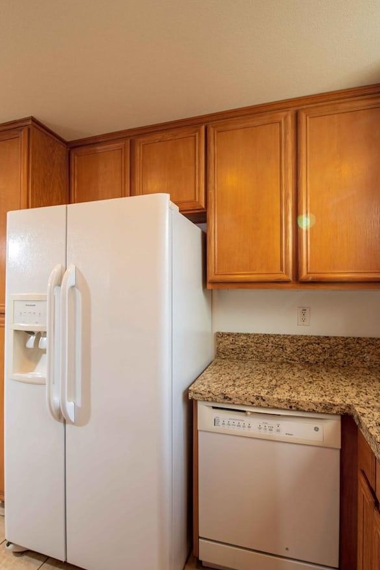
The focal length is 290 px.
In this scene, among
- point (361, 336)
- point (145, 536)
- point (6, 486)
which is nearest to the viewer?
point (145, 536)

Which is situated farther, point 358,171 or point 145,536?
point 358,171

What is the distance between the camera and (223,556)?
1364 millimetres

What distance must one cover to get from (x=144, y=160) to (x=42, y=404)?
1.50 meters

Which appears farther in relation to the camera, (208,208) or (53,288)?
(208,208)

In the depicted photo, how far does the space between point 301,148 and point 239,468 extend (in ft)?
5.38

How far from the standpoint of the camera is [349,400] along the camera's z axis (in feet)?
4.03

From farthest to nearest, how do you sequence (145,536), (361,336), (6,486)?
(361,336), (6,486), (145,536)

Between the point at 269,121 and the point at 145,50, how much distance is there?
2.45ft

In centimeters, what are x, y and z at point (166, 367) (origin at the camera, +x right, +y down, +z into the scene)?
(-10, 34, 122)

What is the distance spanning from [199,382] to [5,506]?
46.0 inches

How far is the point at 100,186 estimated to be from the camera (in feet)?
6.36

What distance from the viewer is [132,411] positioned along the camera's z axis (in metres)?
1.23

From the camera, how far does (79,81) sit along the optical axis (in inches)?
56.6

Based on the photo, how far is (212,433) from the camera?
54.0 inches

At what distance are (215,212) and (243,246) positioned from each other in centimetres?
26

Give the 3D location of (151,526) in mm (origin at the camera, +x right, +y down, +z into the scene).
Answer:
(-162, 1000, 1207)

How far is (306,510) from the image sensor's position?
1257 mm

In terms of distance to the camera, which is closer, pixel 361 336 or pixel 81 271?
pixel 81 271

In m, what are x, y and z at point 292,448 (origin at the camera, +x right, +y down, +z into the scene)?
(0.45, 0.71, 1.27)

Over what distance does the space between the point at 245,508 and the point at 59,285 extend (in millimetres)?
1328

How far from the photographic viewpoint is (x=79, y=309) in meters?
1.30

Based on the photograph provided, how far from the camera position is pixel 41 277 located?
1.39 m
